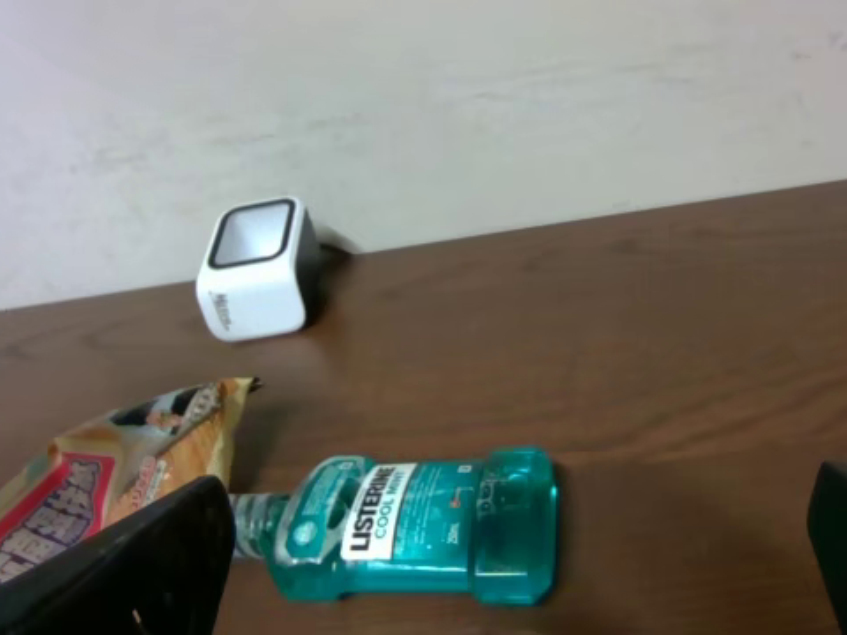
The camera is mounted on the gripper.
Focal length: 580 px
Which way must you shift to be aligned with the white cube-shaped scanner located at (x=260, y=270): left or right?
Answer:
Left.
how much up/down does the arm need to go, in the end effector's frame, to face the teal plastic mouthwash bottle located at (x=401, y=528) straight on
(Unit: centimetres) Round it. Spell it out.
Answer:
Twelve centimetres down.
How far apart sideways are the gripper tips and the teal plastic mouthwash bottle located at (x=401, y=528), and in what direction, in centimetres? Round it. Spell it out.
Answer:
Five centimetres to the left.
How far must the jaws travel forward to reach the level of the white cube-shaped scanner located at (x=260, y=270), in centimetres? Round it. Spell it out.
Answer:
Thirty-seven centimetres.
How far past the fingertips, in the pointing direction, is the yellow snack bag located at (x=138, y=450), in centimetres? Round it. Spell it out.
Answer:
Seventeen centimetres.
